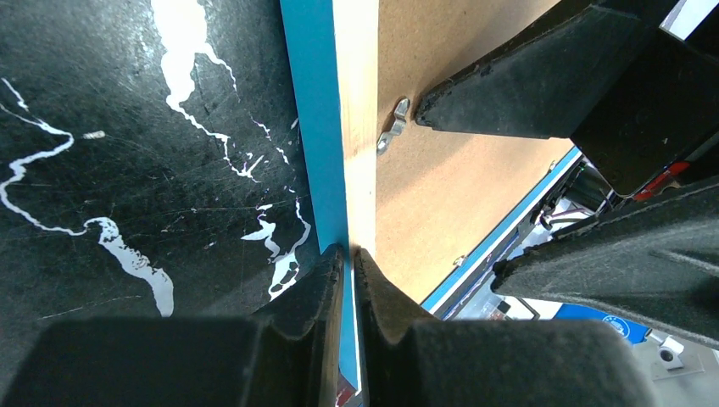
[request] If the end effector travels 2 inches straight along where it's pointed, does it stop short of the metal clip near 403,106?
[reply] No
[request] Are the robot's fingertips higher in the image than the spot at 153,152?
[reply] No
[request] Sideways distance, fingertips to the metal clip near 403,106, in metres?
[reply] Right by 0.020 metres
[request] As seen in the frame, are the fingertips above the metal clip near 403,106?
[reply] No
